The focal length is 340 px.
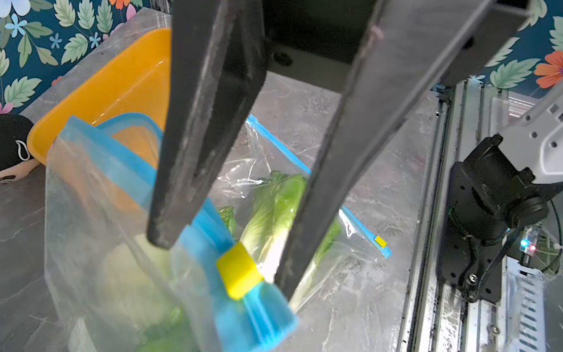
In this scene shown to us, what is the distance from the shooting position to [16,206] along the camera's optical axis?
18.76 inches

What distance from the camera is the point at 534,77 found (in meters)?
0.682

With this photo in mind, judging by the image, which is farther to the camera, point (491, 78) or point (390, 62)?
point (491, 78)

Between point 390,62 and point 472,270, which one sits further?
point 472,270

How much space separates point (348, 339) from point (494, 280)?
0.671ft

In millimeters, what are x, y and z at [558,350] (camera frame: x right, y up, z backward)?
(314, -184, -467)

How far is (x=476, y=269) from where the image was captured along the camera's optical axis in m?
0.493

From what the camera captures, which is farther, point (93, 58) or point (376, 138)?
point (93, 58)

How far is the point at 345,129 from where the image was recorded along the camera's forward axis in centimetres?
7.2

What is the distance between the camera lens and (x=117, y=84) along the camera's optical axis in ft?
1.922

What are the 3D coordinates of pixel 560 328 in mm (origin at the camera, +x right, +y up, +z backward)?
(327, -166, -480)

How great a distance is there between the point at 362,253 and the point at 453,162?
0.235m

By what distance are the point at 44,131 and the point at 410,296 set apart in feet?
1.864

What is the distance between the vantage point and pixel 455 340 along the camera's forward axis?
0.459 m

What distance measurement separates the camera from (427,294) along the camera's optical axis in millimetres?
484

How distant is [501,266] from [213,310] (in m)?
0.519

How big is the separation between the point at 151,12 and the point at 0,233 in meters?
0.580

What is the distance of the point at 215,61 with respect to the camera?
0.242 ft

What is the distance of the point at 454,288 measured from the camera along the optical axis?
49.3 cm

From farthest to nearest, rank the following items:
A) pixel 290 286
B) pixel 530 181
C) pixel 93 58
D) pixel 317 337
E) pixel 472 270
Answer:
pixel 93 58, pixel 472 270, pixel 317 337, pixel 530 181, pixel 290 286

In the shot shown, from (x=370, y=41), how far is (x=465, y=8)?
0.017 metres

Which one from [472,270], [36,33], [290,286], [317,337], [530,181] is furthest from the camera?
[36,33]

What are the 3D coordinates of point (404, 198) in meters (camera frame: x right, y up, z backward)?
(0.184, -0.030, -0.565)
